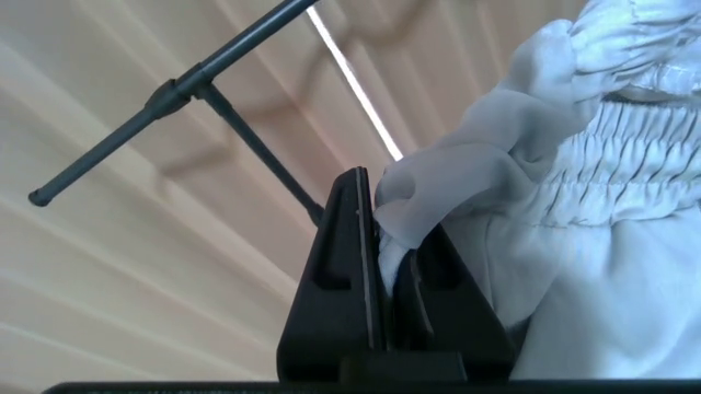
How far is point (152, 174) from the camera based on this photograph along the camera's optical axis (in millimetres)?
699

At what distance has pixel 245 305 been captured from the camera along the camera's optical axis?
3.440 ft

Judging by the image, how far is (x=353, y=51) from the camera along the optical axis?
2.111ft

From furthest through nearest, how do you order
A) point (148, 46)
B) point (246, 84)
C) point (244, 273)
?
point (244, 273) → point (246, 84) → point (148, 46)

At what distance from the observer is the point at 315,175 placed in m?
0.83

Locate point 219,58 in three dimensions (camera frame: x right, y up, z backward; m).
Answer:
(-0.158, 0.176, -0.455)

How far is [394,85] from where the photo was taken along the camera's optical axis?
71.6 cm

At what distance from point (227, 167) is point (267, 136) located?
115mm

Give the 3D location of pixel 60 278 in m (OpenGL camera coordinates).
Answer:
(-0.659, -0.191, -0.834)

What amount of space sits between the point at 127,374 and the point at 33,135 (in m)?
0.83

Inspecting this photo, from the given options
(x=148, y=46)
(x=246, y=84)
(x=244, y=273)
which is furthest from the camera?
(x=244, y=273)

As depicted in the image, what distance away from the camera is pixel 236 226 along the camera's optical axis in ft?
2.67

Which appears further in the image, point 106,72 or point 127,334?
point 127,334

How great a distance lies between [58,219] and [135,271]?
201 millimetres

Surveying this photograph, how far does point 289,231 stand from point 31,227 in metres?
0.53

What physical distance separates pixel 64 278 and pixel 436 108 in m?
0.94

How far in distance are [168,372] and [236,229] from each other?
69.8cm

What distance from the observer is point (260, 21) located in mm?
444

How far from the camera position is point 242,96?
2.222 ft

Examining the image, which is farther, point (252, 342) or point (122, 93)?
point (252, 342)

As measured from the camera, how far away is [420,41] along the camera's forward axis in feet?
2.26

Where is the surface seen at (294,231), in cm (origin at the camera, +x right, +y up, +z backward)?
(-12.8, -8.8, -91.7)

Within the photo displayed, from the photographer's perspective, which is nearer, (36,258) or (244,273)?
(36,258)
